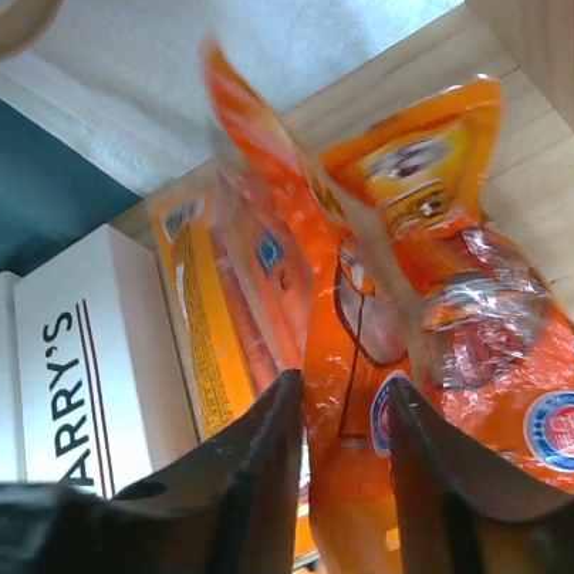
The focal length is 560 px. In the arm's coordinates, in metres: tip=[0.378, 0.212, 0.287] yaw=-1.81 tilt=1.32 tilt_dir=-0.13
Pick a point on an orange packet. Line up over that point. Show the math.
Orange packet: pixel (348, 328)
Spot straight below the gripper: (340, 391)
Error right in the image ≈ 0.006 m
Error up in the image ≈ 0.014 m
Image right, in the arm's axes = (cos(yaw), sin(yaw)) = (cos(-1.81), sin(-1.81)) = (-0.237, -0.972)
Image up, in the arm's axes = (-sin(yaw), cos(yaw)) = (0.972, -0.237)
Move = error right × image right + error up × image up = 0.006 × (-0.237, -0.972) + 0.014 × (0.972, -0.237) = (0.012, -0.009) m
Target = tip + move = (0.378, 0.212) + (0.012, -0.009) = (0.390, 0.203) m
Distance to move = √(0.012² + (-0.009)²) = 0.015 m
Already lined up (within 0.02 m)? 0.015 < 0.02, so yes
